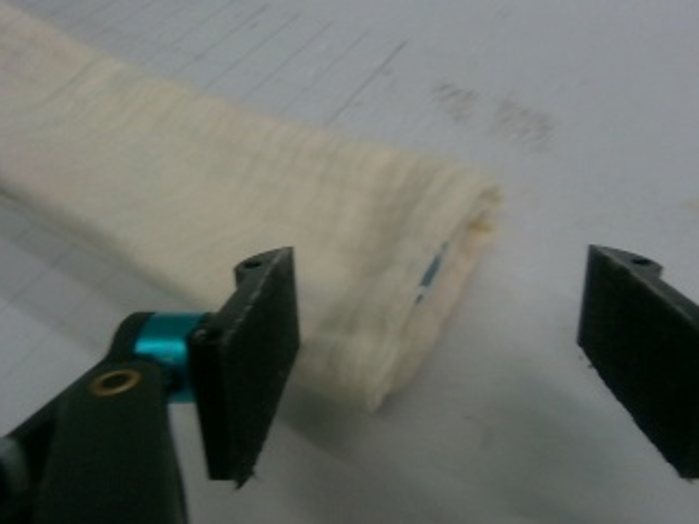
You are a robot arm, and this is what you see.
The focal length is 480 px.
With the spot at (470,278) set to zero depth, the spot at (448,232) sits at -0.8 inches.
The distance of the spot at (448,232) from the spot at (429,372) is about 1.4 inches.
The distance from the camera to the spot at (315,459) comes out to 4.3 inches.
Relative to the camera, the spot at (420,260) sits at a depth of 4.1 inches.
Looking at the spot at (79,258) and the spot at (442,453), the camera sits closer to the spot at (442,453).
